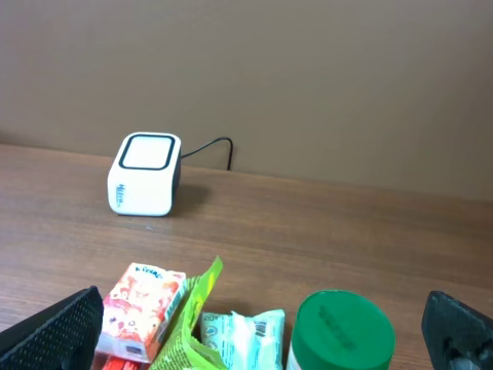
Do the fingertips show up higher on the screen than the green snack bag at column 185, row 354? Yes
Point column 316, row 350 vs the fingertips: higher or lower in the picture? Lower
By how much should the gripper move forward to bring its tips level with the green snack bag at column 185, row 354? 8.0 cm
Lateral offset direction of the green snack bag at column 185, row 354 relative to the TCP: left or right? Left
